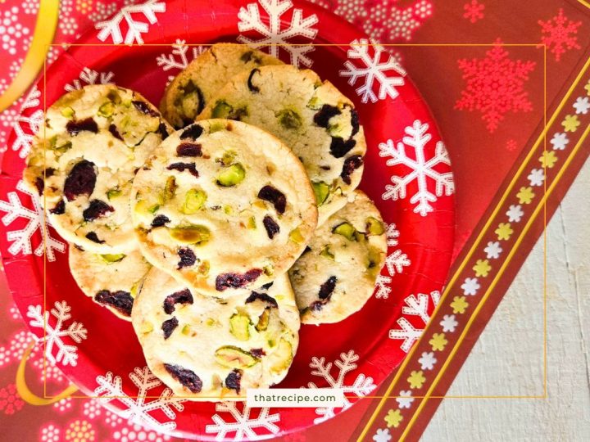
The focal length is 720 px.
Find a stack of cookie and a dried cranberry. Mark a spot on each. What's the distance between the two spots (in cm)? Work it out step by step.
Stack of cookie: at (214, 213), depth: about 25.6 cm
Dried cranberry: at (236, 279), depth: about 25.6 cm
Gap in the image plane: about 2.5 cm
Depth gap = 25.6 - 25.6 = 0.0 cm
Straight-line distance = sqrt(gap in the image plane^2 + depth gap^2) = sqrt(2.5^2 + 0.0^2) = 2.5 cm
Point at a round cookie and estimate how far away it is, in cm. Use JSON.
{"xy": [223, 206], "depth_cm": 25.5}
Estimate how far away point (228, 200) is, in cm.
25.5
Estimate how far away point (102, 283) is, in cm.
28.3
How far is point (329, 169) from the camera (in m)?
0.273
